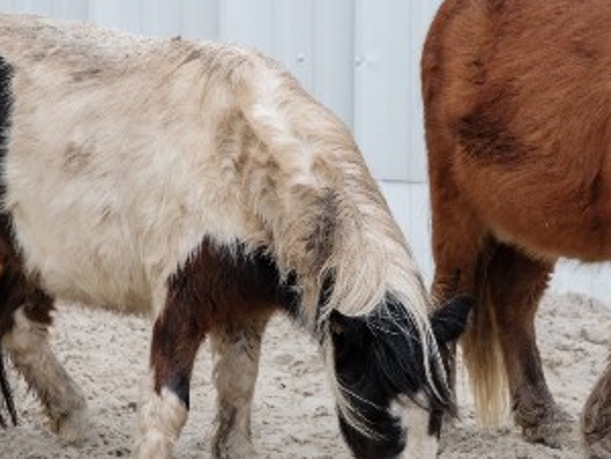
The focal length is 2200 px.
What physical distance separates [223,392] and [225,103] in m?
0.99

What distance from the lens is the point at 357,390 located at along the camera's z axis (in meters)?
6.52

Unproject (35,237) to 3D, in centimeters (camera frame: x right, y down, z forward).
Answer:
(-89, 3, 726)

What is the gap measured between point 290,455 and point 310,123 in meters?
1.47

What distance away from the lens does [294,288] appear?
6648mm

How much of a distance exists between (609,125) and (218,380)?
4.98 ft

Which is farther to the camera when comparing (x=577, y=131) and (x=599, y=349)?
(x=599, y=349)

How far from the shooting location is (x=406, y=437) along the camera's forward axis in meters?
6.51

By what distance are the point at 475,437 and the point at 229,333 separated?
1281 millimetres

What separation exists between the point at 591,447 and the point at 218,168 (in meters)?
1.80

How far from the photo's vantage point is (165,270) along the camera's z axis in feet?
22.1

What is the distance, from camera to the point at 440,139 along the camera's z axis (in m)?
7.86

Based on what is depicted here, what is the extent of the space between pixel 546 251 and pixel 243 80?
1366 mm

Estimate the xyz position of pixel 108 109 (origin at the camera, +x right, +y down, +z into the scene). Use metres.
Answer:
(-0.63, -0.39, 7.12)

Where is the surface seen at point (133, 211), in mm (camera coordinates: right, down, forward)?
(-537, -57, 6902)

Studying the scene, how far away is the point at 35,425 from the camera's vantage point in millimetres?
8168

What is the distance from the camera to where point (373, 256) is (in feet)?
21.2

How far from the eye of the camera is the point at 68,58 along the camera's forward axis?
290 inches

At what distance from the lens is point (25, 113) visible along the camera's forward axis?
24.0ft

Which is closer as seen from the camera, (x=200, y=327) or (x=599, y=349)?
(x=200, y=327)
